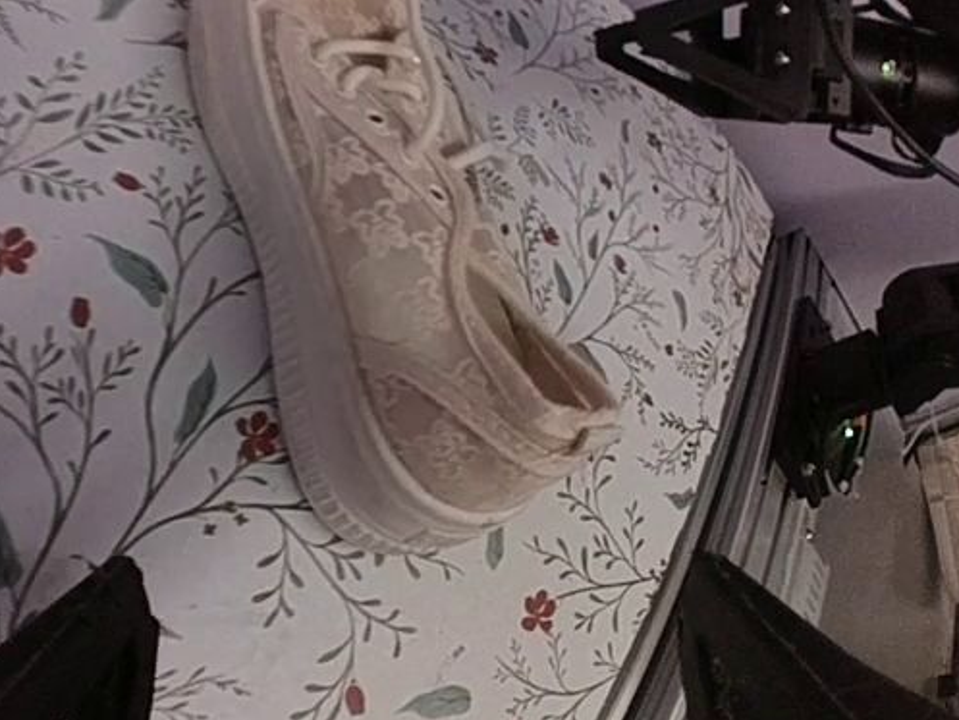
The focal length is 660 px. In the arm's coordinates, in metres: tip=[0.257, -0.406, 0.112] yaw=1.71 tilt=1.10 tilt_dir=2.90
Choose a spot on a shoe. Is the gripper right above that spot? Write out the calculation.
Shoe: pixel (435, 406)
Where the gripper would land: (207, 597)
Gap right in the image ≈ 0.034 m
Gap up in the image ≈ 0.050 m
Image right, in the arm's axes = (cos(yaw), sin(yaw)) = (cos(1.71), sin(1.71)) = (-0.139, 0.990)
Image up, in the arm's axes = (-sin(yaw), cos(yaw)) = (-0.990, -0.139)
Move = gap right × image right + gap up × image up = 0.034 × (-0.139, 0.990) + 0.050 × (-0.990, -0.139) = (-0.054, 0.027) m
Target = tip + move = (0.257, -0.406) + (-0.054, 0.027) = (0.203, -0.379) m
Distance to move = √((-0.054)² + 0.027²) = 0.060 m
Lined up (within 0.02 m)? 0.060 ≥ 0.02, so no
